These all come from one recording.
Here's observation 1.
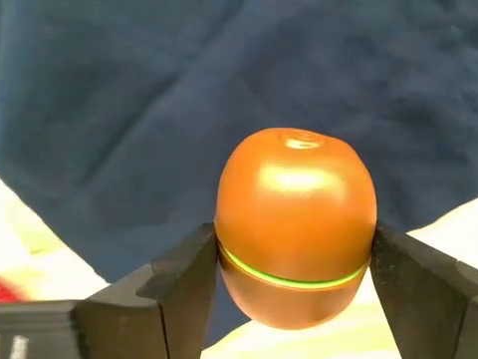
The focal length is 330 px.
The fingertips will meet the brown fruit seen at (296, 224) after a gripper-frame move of 0.1 inches left, 0.6 inches up and 0.9 inches back.
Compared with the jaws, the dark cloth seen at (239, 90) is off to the left.
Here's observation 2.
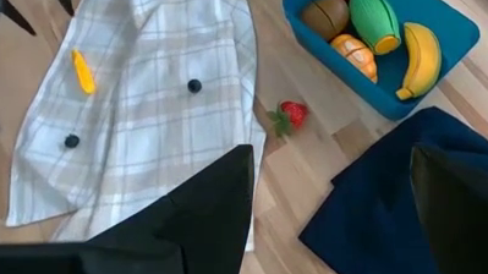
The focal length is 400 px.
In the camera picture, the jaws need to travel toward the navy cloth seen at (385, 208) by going down.
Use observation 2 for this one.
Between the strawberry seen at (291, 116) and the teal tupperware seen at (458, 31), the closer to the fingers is the strawberry.
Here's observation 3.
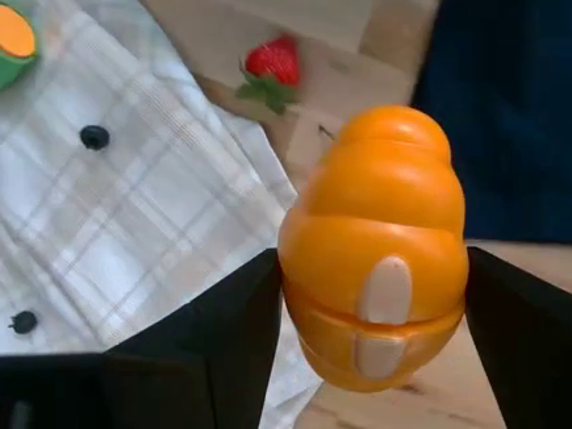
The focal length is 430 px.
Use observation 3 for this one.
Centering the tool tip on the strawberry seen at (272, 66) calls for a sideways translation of 1.8 inches left.
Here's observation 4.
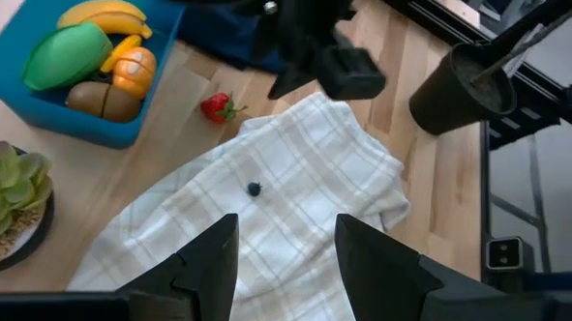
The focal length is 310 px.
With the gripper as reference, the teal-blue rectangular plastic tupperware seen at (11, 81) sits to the left.
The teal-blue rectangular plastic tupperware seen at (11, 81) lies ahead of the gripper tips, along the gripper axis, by 7.4 inches.
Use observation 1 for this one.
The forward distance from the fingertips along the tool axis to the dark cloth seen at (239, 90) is 1.6 inches.
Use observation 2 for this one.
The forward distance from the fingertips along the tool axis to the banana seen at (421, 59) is 12.8 inches.
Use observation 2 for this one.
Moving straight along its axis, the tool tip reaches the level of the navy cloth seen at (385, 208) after 9.2 inches.
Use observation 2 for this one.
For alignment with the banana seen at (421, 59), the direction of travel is right.
